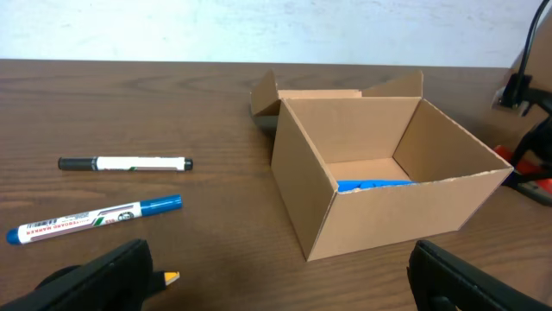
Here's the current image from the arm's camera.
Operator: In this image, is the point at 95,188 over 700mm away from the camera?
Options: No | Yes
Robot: No
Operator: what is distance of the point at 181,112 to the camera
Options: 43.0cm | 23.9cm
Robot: 43.0cm
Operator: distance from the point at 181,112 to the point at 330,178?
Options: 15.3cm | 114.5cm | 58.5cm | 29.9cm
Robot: 29.9cm
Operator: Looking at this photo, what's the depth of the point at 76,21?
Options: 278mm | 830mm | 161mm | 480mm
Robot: 480mm
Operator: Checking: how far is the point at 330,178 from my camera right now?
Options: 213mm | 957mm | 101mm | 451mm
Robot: 213mm
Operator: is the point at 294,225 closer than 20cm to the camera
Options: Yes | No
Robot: No
